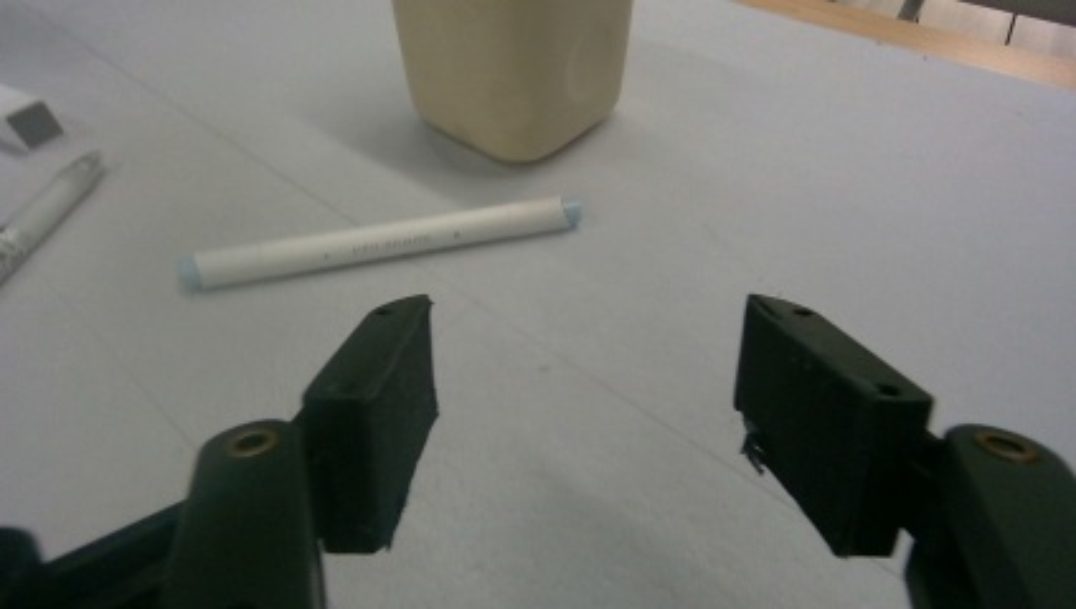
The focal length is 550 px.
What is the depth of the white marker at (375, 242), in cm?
20.2
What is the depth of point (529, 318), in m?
0.19
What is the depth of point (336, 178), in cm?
24.1
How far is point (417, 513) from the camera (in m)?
0.15
